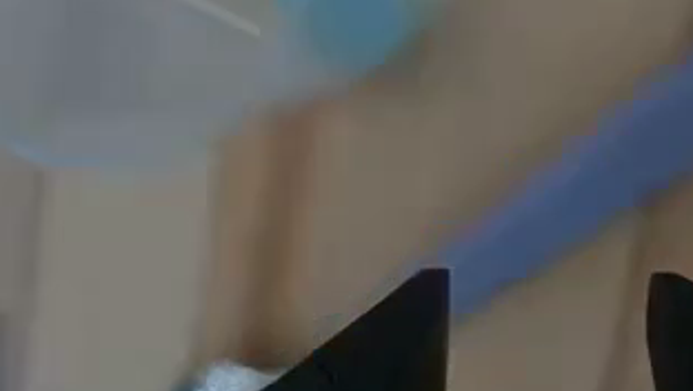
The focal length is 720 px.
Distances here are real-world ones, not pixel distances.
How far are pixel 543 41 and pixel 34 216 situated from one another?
122 mm

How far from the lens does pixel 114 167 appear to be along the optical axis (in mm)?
172

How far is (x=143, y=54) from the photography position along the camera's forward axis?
16.6cm

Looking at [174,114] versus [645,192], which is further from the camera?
[174,114]

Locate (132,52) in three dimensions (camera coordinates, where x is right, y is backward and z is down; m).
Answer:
(-0.045, -0.166, -0.031)

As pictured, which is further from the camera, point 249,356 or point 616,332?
point 249,356

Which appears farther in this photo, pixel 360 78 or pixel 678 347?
pixel 360 78

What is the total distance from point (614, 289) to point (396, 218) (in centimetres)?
4.7

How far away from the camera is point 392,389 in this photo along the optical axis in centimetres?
6.9

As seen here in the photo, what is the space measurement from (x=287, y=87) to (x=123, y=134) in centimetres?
4.0

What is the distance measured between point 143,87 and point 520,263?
90 mm

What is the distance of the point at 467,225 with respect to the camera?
5.70 inches

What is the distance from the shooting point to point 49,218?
18.0 centimetres

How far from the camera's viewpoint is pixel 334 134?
0.153 metres

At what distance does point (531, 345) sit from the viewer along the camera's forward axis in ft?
0.470

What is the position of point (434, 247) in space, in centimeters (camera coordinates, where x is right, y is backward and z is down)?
(1.8, -14.8, 1.1)

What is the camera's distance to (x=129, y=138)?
17.0cm

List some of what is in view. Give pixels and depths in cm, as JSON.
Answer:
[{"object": "pale bluish handle", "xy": [603, 192], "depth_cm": 13.2}]
